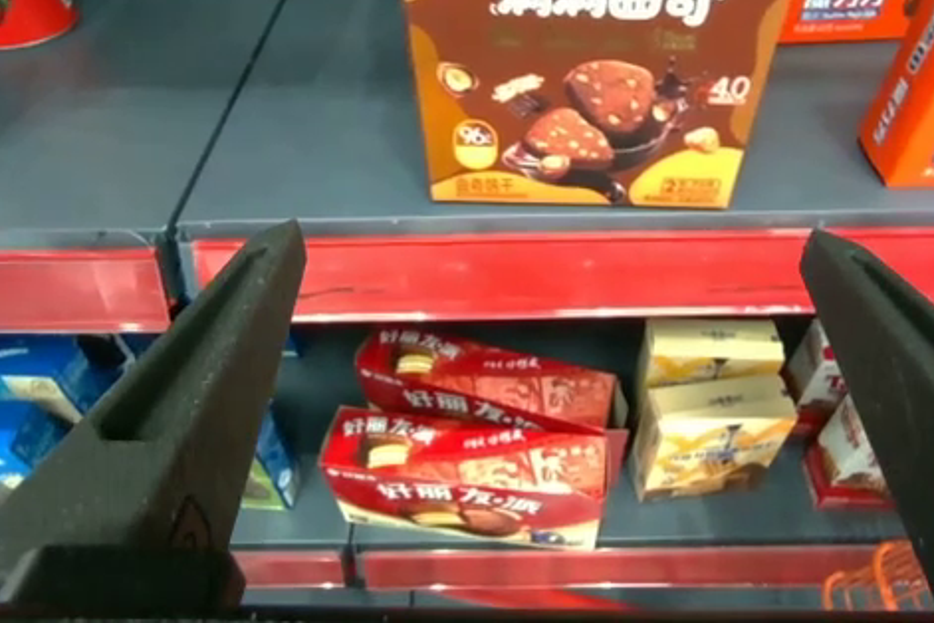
Question: Actual length of the hazelnut box @ (457,477), please.
Answer: 23.5 cm

Question: What's the camera depth reading for the hazelnut box @ (457,477)?
Answer: 52.8 cm

